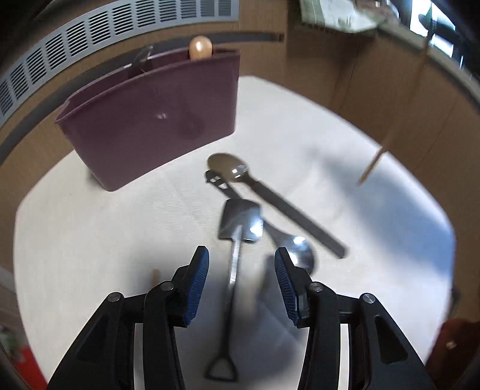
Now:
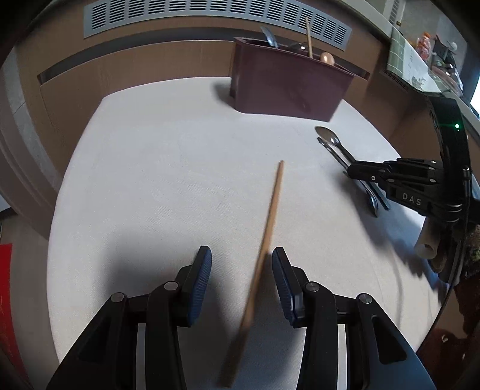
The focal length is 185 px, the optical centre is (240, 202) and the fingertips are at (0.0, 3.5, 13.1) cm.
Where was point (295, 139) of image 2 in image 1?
[173, 207]
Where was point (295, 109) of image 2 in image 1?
[179, 141]
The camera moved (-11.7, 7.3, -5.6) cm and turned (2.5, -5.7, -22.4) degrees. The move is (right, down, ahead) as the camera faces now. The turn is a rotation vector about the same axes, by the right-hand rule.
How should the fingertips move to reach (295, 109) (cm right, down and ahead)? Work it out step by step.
Same point in image 1: (179, 141)
Lens distortion: too large to triangulate
Estimated depth ≈ 25.3 cm
Right of the camera ≈ 8.5 cm
Down from the camera ≈ -14.5 cm
Offset = (right, down, depth) − fingertips = (8.5, -14.5, 25.3) − (0.0, 3.5, 13.1) = (8.5, -18.0, 12.2) cm
Is that point where the fingertips would close? no
